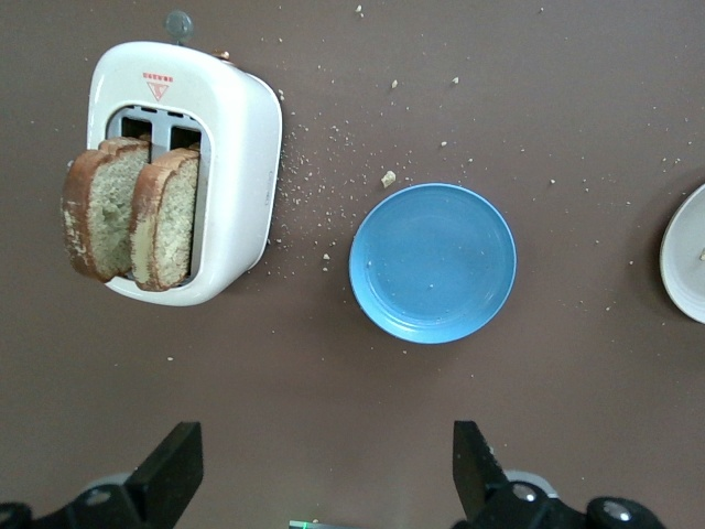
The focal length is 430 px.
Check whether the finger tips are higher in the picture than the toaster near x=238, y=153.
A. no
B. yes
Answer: A
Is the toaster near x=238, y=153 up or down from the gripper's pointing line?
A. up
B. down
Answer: A
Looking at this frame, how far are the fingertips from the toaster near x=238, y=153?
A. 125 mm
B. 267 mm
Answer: B
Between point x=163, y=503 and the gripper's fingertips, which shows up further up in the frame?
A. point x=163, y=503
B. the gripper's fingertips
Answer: B
